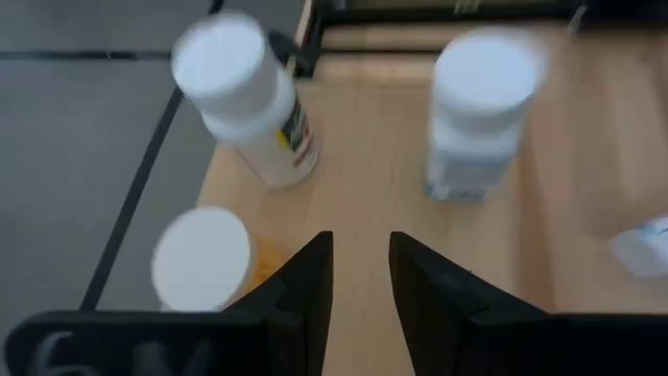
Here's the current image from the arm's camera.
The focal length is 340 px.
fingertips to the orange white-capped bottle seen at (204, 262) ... 0.069 meters
